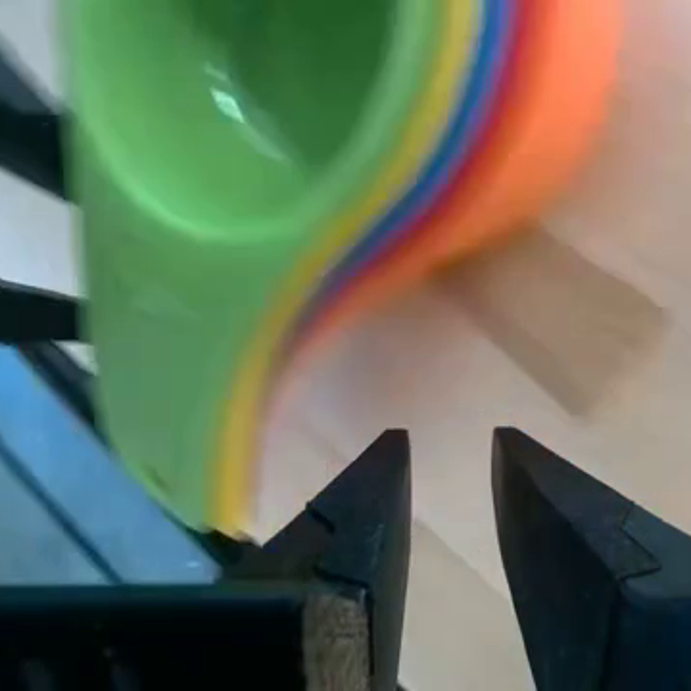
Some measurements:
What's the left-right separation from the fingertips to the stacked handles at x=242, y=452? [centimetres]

Left: 3.9 cm

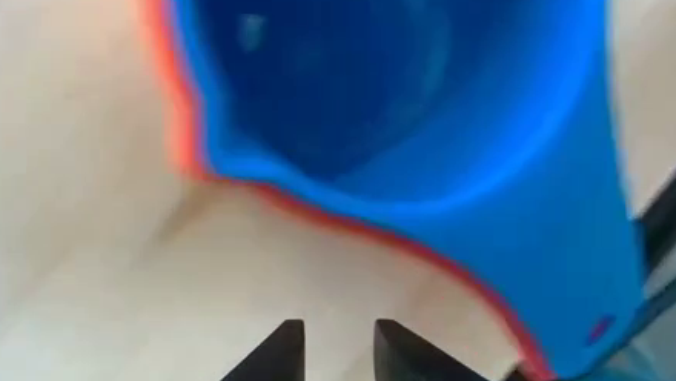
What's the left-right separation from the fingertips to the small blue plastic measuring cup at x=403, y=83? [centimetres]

Right: 1.7 cm

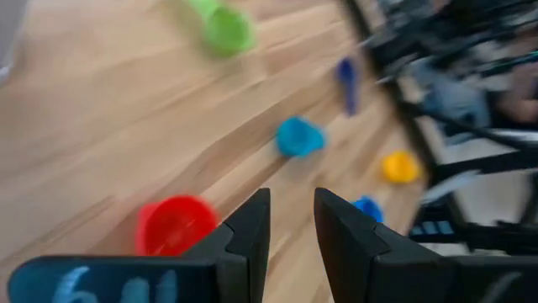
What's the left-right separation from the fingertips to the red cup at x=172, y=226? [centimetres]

Left: 11.5 cm

